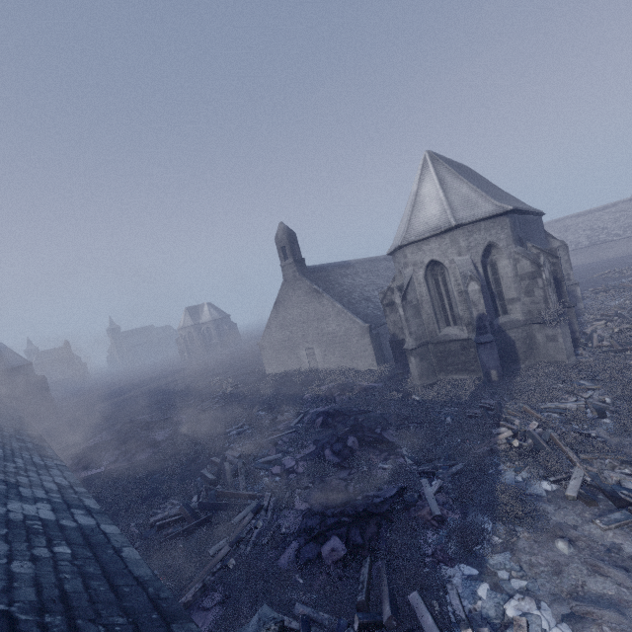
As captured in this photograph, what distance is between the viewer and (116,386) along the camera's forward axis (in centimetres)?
5803

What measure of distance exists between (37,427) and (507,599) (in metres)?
48.3

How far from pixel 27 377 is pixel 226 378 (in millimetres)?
28132

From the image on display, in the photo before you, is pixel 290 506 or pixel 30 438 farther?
pixel 30 438

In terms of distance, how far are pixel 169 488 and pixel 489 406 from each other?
1284cm

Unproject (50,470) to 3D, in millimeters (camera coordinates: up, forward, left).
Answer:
(-4371, 8938, 7499)

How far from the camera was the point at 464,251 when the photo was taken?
1467 centimetres

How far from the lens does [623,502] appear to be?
6.74 meters

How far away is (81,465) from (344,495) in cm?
1708

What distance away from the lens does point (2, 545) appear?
153 inches

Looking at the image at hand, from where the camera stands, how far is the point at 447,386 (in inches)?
594

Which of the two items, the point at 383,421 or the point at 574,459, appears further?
the point at 383,421

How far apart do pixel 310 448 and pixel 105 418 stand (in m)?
28.5

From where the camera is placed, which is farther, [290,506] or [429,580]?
[290,506]

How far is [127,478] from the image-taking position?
1470 cm

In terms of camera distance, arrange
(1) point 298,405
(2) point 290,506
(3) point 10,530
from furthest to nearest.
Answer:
(1) point 298,405, (2) point 290,506, (3) point 10,530

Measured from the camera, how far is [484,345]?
13867 mm

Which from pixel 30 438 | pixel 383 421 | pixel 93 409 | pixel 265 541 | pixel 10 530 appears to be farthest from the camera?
pixel 93 409

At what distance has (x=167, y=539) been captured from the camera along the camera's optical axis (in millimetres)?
9062

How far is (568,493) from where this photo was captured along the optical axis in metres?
7.25

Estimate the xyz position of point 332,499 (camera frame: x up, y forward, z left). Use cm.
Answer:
(-519, 895, -46)

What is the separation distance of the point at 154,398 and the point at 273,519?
102ft

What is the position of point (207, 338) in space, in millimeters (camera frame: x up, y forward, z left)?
(-5260, 74812, 25600)
